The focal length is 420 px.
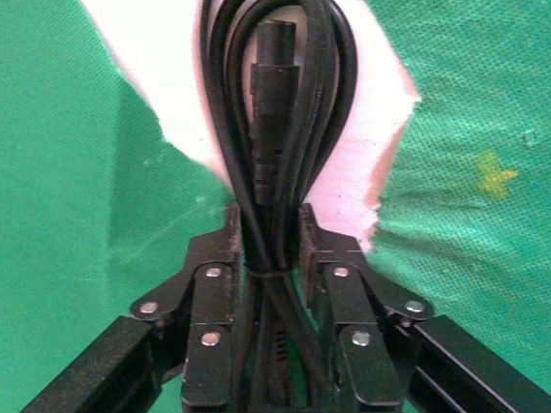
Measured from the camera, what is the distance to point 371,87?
15.5 centimetres

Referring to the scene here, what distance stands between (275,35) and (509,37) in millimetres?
74

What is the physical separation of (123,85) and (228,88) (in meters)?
0.048

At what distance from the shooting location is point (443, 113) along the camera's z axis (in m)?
0.152

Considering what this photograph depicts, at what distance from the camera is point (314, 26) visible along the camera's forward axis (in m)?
0.138

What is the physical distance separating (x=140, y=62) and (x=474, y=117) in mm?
126

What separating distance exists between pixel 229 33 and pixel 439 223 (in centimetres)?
10.6

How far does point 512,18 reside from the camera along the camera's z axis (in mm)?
137

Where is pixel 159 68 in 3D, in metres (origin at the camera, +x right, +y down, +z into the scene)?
(-0.046, -0.055, 0.165)

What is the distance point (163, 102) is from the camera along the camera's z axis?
17.0 cm

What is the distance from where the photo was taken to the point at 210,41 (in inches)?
5.94

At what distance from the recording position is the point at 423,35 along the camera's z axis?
0.478 ft

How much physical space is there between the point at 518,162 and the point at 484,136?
0.015m

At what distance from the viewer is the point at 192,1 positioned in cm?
15.3

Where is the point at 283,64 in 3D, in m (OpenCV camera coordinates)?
(0.002, -0.049, 0.146)

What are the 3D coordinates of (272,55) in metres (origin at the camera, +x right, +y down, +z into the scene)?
(-0.001, -0.052, 0.145)

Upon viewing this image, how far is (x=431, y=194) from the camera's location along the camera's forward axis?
163 mm
